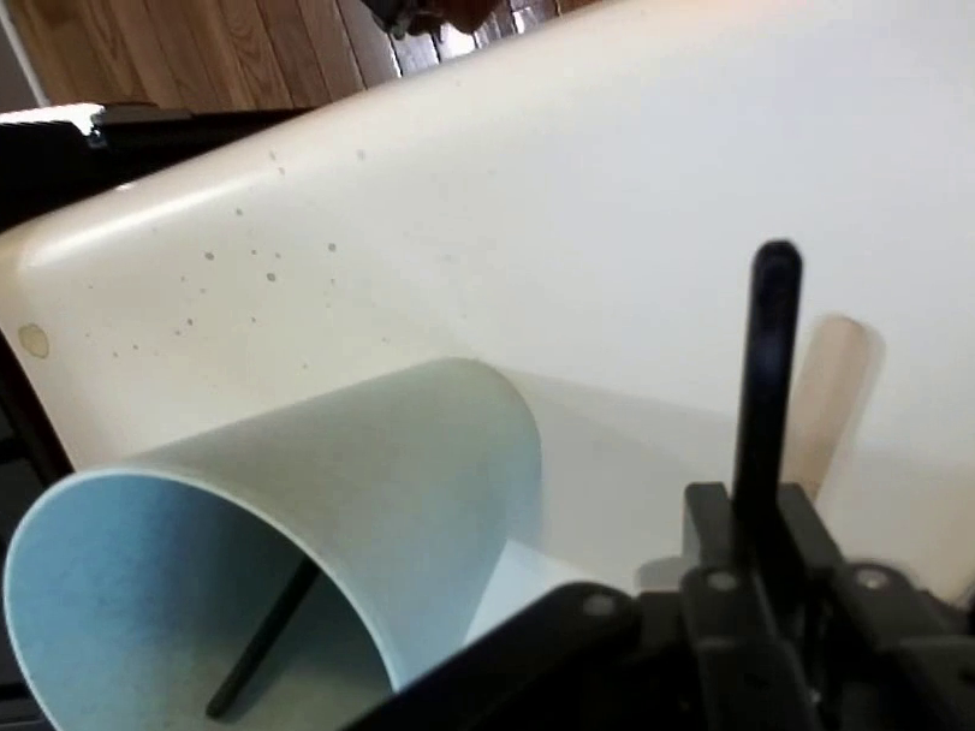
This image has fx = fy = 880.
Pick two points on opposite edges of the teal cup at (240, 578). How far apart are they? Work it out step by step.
Real size ≈ 14.2 cm
Edge pixels: (57, 730), (494, 370)
Size in pixels = √((494 - 57)² + (730 - 370)²) = 566 px
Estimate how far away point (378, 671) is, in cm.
23.5
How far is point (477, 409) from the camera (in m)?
0.24
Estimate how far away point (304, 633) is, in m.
0.23
